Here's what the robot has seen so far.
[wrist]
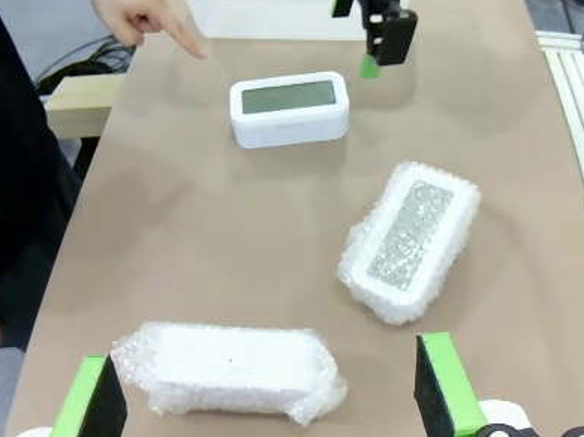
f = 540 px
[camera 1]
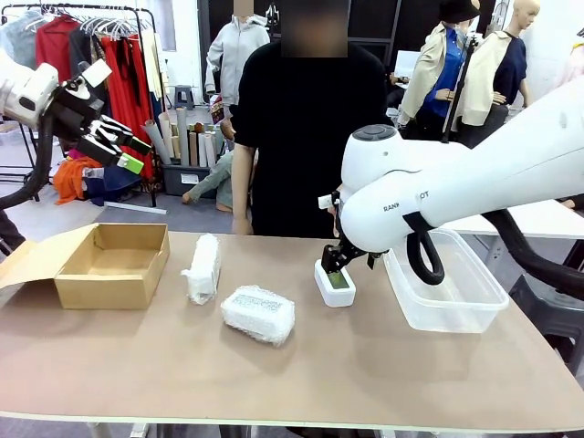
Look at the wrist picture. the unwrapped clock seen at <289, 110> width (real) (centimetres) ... 8
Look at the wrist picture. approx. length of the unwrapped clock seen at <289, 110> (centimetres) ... 14
